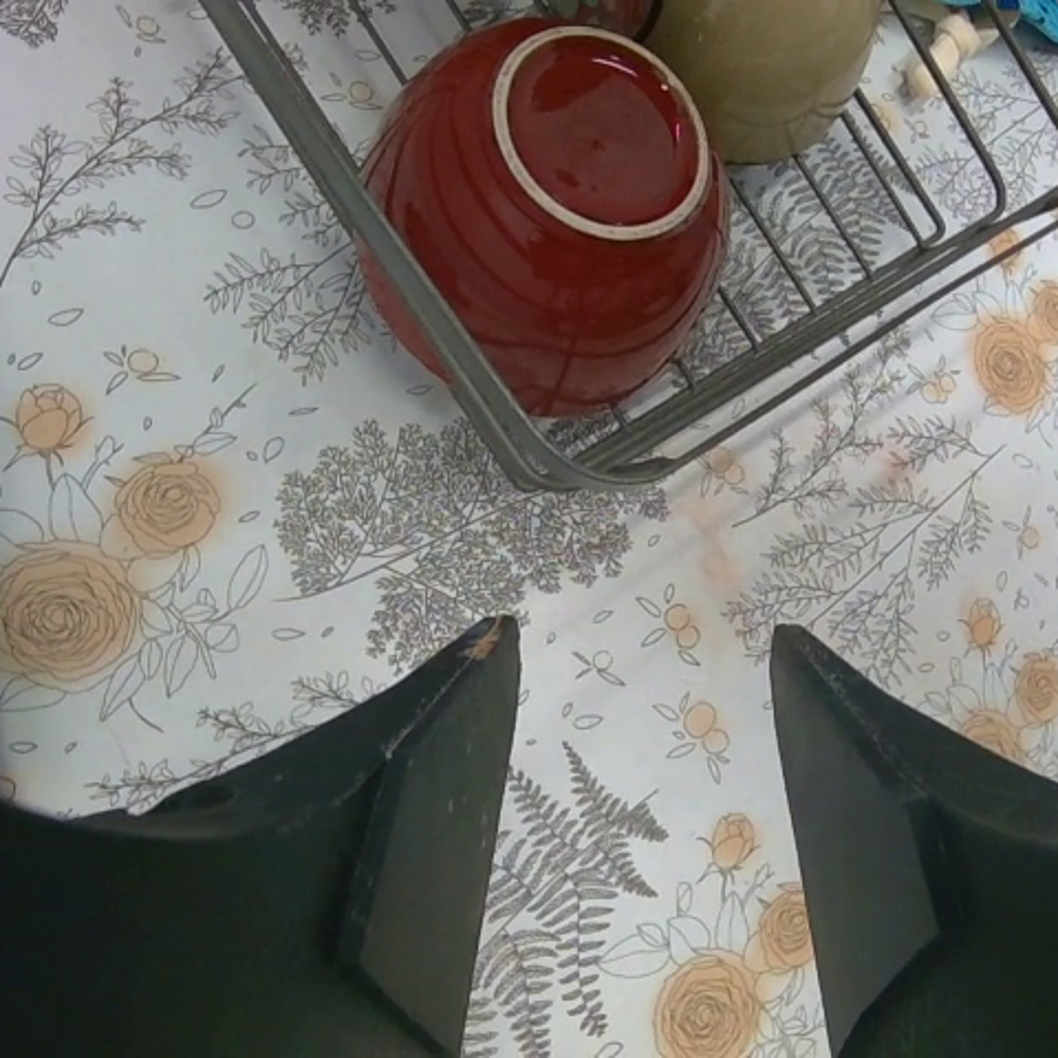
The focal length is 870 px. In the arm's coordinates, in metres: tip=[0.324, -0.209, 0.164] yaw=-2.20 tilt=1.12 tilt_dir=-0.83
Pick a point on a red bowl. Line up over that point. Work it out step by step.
Red bowl: pixel (543, 166)
Spot straight below the gripper: (479, 672)
Gap right in the picture ≈ -0.008 m (measured parallel to the ground, though from here the point appears right of the landing spot)
Gap up in the picture ≈ 0.120 m
Picture right, in the arm's axes = (cos(yaw), sin(yaw)) = (cos(-2.20), sin(-2.20)) = (-0.589, -0.808)
Picture up, in the arm's axes = (-sin(yaw), cos(yaw)) = (0.808, -0.589)
Move = gap right × picture right + gap up × picture up = -0.008 × (-0.589, -0.808) + 0.120 × (0.808, -0.589) = (0.102, -0.064) m
Target = tip + move = (0.324, -0.209) + (0.102, -0.064) = (0.426, -0.273) m
Distance to move = √(0.102² + (-0.064)²) = 0.120 m
Lined up before moving (within 0.02 m)? 0.120 ≥ 0.02, so no
